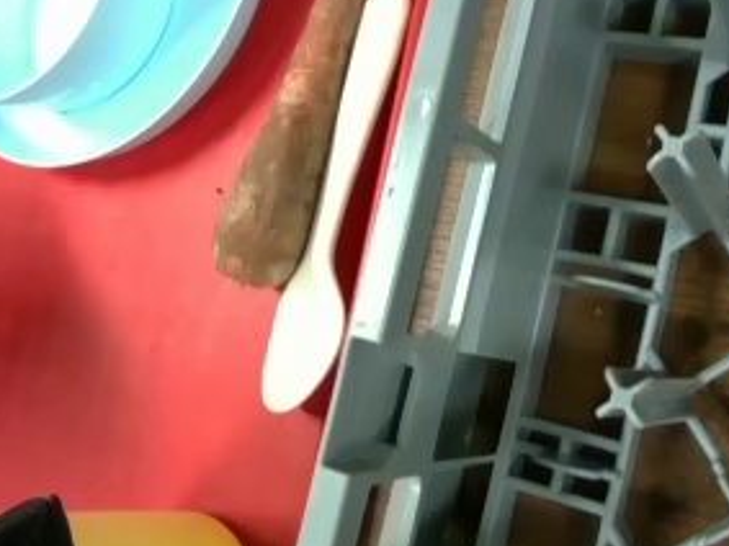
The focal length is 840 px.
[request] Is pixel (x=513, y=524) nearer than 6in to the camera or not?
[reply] no
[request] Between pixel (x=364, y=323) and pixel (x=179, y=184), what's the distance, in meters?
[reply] roughly 0.183m
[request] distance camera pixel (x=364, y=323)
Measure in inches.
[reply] Close to 7.4in.
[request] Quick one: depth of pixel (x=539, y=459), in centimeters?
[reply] About 24.7cm.
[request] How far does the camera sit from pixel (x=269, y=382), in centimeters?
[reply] I'd estimate 30.5cm.
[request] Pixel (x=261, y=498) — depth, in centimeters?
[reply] 31.0cm or so.
